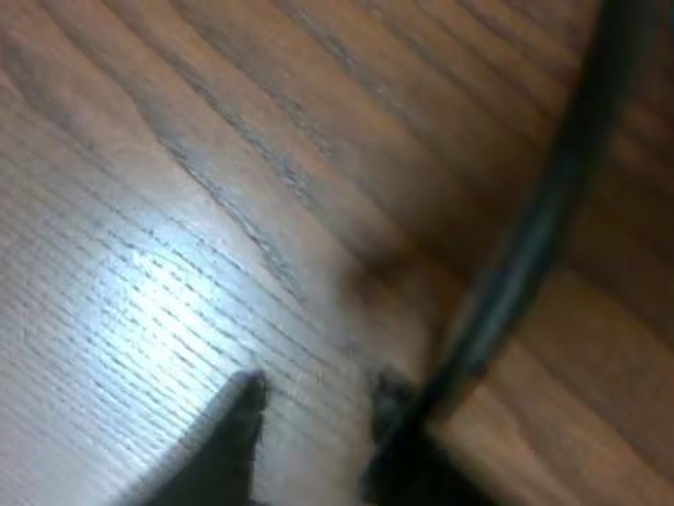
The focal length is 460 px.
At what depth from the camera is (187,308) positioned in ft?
0.432

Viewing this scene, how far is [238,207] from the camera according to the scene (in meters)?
0.123

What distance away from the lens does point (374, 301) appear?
0.126 m

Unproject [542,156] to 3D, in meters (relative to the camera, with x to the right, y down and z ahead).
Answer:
(0.050, -0.023, 0.114)

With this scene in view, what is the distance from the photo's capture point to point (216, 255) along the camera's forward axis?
12.7cm

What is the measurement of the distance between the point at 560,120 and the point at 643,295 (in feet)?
0.161

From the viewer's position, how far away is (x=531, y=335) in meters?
0.124

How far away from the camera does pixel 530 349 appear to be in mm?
125

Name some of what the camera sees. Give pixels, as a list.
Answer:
- black cable (535, 211)

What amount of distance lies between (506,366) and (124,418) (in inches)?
4.65

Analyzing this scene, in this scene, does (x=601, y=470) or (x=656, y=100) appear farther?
(x=601, y=470)

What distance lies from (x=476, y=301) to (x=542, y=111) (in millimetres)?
49

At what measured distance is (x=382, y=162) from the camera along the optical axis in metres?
0.117

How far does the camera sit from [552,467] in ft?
0.435

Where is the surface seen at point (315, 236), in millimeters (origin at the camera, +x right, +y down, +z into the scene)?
(-6, -4, 123)

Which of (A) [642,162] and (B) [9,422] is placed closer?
(A) [642,162]

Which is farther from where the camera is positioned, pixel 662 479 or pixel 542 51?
pixel 662 479
